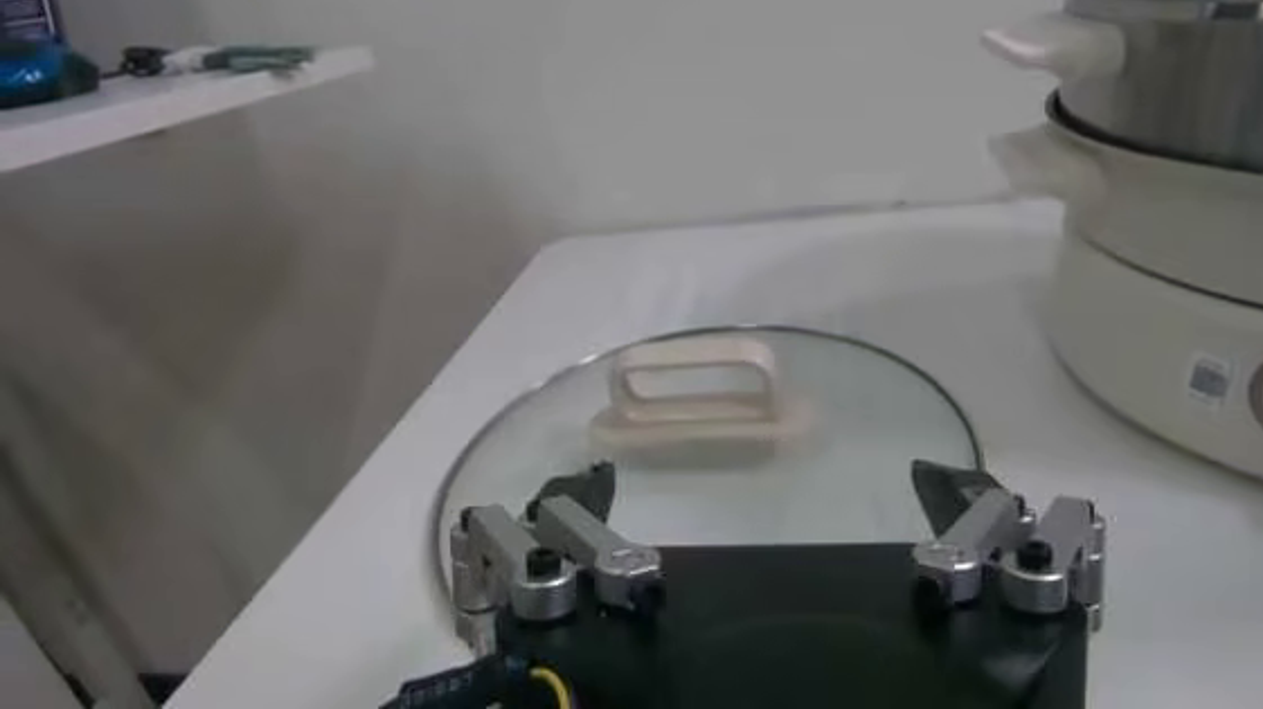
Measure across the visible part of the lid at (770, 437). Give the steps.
True span ≈ 28.8 cm
Opposite edges: (457, 460), (967, 424)
Span in the image = √((967 − 457)² + (460 − 424)²) = 511 px
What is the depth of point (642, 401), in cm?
39.5
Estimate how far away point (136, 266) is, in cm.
84.2
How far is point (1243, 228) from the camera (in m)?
0.293
